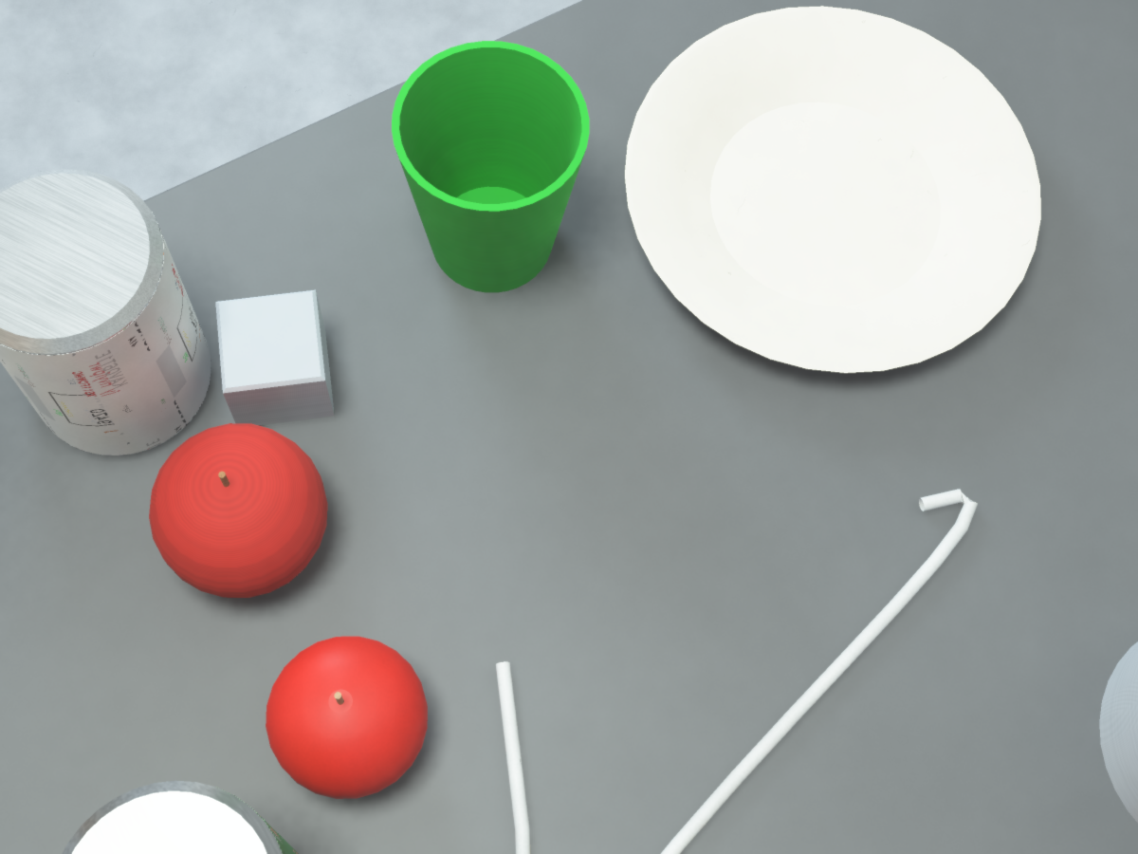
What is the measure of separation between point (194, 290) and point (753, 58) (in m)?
0.270

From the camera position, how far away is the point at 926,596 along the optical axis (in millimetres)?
641

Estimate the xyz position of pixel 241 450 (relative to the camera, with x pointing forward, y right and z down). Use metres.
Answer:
(0.588, -0.122, 0.009)

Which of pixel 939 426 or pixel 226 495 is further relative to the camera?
pixel 939 426

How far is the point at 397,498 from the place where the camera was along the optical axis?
0.647 meters

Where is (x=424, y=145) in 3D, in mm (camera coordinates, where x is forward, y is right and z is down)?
(645, -59, -115)

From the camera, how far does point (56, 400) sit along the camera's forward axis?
59.2cm

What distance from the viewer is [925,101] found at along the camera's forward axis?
715 mm

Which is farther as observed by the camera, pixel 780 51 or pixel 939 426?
pixel 780 51

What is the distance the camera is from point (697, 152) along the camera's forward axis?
2.309 ft

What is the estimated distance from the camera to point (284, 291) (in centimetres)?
67.9

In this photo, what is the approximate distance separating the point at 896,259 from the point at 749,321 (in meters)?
0.078

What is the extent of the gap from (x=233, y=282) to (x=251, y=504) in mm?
138

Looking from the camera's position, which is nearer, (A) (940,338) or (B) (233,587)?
(B) (233,587)

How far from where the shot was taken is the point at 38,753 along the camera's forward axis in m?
0.603

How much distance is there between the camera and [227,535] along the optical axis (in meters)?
0.578

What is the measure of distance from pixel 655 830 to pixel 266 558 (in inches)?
7.10
